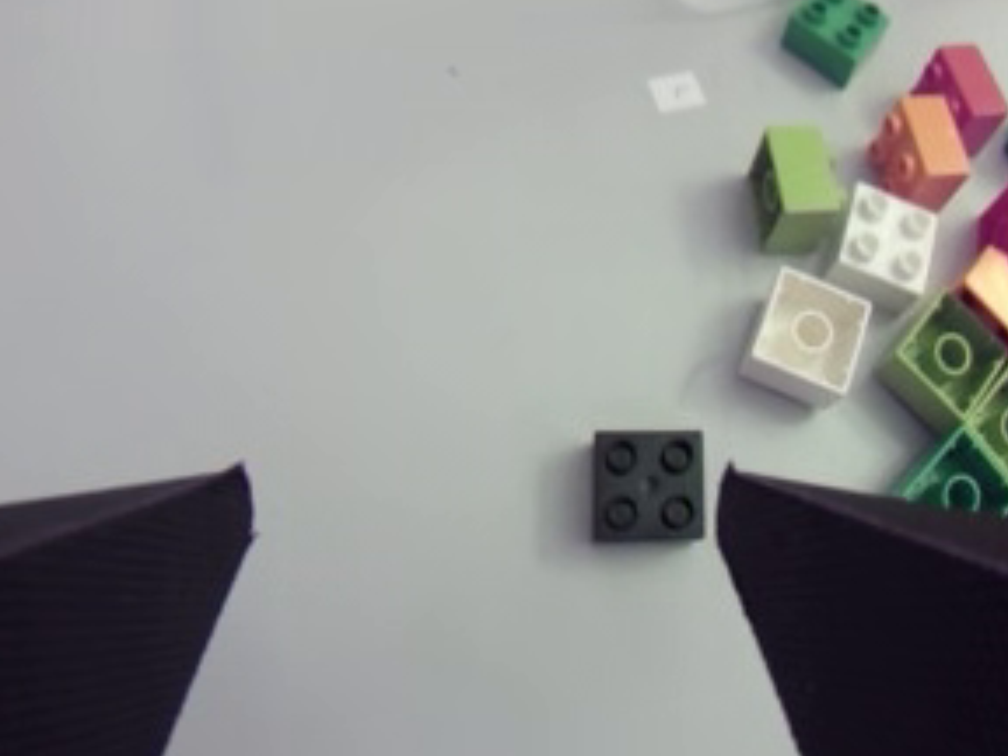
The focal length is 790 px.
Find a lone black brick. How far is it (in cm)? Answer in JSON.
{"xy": [645, 484], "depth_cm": 21.6}
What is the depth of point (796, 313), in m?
0.238
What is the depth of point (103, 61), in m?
0.317
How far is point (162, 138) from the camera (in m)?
0.297
